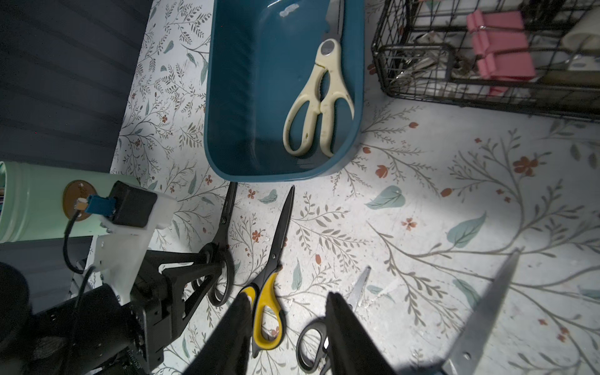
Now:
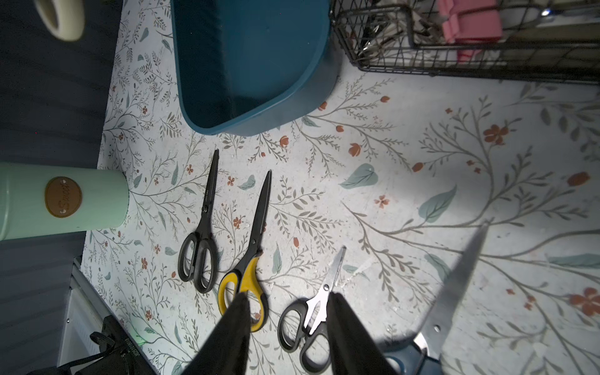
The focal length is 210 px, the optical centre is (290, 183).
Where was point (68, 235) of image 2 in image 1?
[77, 238]
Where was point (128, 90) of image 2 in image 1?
[148, 98]
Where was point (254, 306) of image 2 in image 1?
[271, 322]
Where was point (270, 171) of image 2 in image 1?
[293, 186]
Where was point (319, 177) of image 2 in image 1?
[344, 195]
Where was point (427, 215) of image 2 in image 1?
[456, 240]
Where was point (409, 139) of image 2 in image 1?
[437, 165]
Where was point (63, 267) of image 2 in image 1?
[65, 271]
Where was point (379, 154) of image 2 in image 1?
[407, 178]
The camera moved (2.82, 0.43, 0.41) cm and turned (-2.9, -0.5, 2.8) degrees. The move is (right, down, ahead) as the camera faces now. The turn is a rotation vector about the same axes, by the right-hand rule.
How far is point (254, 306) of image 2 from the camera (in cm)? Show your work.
Match in image 1: (271, 322)
Lens distortion: small, but non-square pixels can throw off triangulation
Estimated depth ≈ 24.3 cm
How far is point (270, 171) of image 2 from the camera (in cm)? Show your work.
Match in image 1: (293, 186)
Lens distortion: small
Corrected for the turn = (293, 186) rotated by (2.9, 0.5, -2.8) degrees = (295, 175)
Shift in x = 295 − 270 = 25 px
Pixels from centre = 295 − 290 = 5 px
Depth = (focal length × move right − pixels from centre × move ahead) ÷ shift = (210 × 2.82 − 5 × 0.41) ÷ 25 = (592.2 − 2.05) ÷ 25 = 590.15 ÷ 25 = 23.6 cm
